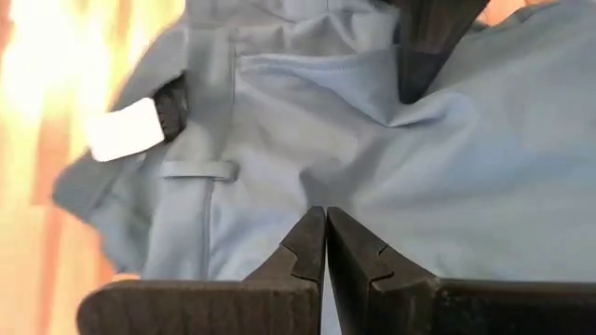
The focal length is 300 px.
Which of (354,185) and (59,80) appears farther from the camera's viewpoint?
(59,80)

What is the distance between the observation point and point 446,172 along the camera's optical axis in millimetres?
221

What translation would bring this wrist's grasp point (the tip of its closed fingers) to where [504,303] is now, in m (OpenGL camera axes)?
(0.014, 0.003, 0.075)

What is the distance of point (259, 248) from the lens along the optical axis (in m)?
0.211

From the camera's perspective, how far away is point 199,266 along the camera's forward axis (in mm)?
211

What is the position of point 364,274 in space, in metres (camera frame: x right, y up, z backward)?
(0.013, -0.022, -0.063)

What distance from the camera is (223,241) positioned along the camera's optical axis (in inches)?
8.39

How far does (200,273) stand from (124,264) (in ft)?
0.201

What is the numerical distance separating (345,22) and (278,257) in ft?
0.766

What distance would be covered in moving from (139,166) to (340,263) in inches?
8.03

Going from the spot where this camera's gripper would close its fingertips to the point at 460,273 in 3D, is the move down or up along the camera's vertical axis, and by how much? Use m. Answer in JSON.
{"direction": "down", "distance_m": 0.054}

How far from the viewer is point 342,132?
229 millimetres

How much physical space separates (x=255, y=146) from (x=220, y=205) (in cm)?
5.1

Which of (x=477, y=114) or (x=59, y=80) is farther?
(x=59, y=80)

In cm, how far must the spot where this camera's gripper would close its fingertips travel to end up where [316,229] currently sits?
2.7

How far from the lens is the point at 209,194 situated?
8.59 inches

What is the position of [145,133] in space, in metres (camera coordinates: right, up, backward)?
(-0.112, 0.027, -0.218)

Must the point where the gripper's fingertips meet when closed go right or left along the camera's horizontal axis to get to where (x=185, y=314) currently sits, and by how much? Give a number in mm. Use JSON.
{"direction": "left", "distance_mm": 23}

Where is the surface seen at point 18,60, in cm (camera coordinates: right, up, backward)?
(-25.9, 10.2, -27.5)

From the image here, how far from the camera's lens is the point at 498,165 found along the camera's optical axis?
22.1 cm

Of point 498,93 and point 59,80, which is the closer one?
point 498,93

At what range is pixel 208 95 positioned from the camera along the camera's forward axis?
242 millimetres

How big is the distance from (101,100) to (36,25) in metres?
0.109

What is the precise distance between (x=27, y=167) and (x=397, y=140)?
0.303 m

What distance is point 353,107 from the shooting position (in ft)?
0.768
